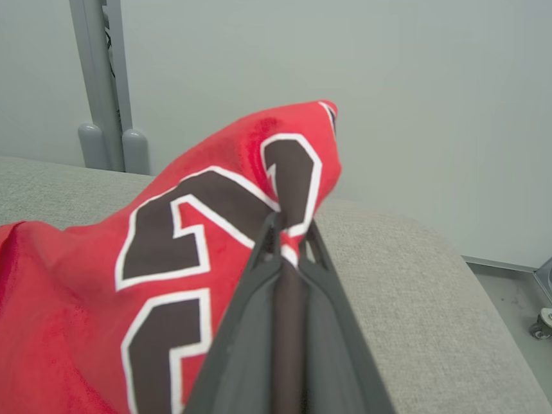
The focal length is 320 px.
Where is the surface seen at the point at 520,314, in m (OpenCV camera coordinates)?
(0.543, 0.240, 0.652)

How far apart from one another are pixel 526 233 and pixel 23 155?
100.1 cm

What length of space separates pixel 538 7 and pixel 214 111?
1.605ft

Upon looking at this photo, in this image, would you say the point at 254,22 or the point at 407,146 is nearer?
the point at 254,22

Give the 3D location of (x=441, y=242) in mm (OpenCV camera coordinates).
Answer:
(168, 36, 309)

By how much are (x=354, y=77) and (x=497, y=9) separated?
0.21 m

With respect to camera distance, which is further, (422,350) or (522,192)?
(522,192)

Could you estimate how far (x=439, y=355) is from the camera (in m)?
0.21

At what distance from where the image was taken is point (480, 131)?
51.1cm

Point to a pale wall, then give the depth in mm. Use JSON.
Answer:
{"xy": [462, 72], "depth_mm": 454}

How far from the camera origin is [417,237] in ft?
1.00

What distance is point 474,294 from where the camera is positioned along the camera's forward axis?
262 millimetres

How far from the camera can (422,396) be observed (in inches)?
7.24

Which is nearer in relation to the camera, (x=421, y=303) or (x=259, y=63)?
(x=421, y=303)

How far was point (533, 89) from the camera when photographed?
46.0 cm

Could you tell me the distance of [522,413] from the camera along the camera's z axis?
0.19 meters

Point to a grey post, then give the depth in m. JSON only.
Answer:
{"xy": [101, 72], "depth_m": 0.478}

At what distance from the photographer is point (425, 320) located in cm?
22.7

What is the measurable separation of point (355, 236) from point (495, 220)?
0.52 m
